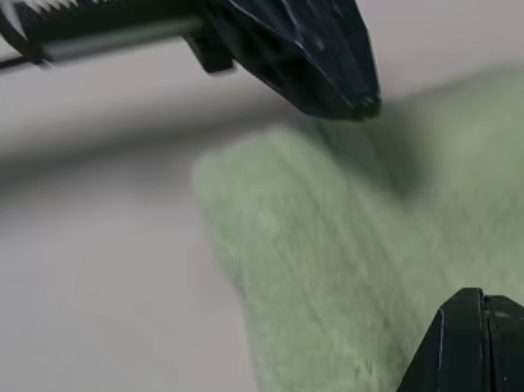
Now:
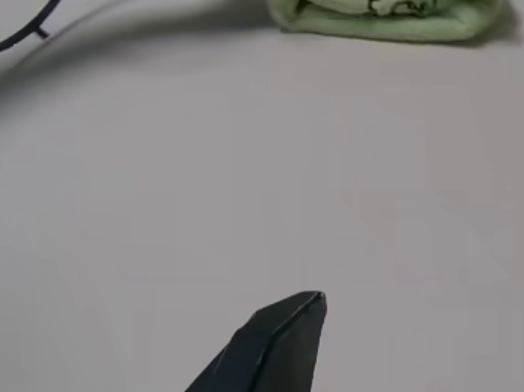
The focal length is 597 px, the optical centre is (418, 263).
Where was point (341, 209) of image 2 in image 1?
hidden
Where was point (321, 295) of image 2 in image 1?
on the gripper
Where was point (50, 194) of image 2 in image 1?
[68, 311]
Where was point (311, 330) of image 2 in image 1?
on the gripper
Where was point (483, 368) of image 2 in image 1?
out of view
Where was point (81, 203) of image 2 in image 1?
[101, 329]
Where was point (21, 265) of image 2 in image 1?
out of view
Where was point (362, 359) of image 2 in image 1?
out of view
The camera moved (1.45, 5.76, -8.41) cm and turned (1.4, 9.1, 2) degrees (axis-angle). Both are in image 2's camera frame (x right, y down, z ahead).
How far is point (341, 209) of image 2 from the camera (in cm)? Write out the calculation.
Match in image 1: hidden, so can't triangulate
Depth: about 25.9 cm
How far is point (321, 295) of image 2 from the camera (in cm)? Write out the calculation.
Match in image 1: it moves with the camera, so can't triangulate
Depth: about 11.9 cm
